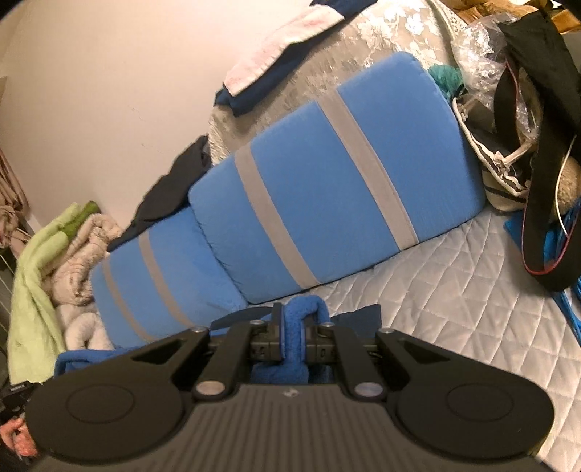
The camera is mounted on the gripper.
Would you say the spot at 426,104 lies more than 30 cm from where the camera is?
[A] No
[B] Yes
B
